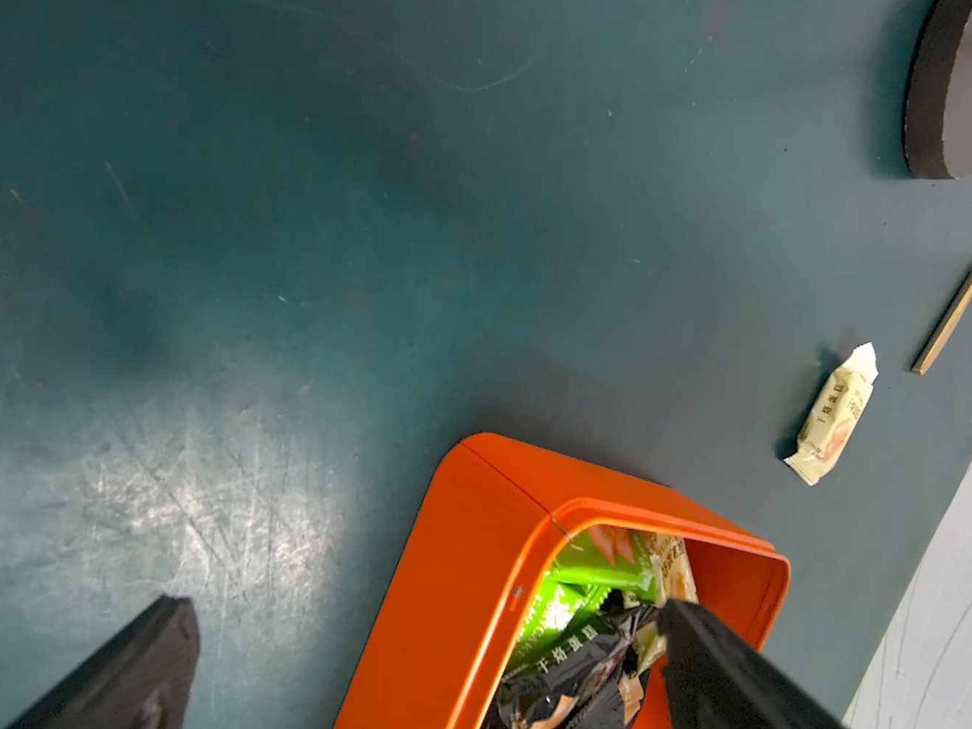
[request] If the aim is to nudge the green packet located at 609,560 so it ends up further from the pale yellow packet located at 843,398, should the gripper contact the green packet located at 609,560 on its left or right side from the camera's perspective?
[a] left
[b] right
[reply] b
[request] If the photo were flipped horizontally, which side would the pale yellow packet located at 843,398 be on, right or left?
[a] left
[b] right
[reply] a
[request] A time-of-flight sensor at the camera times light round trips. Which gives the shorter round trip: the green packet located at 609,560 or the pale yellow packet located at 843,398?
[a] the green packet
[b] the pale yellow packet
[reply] a
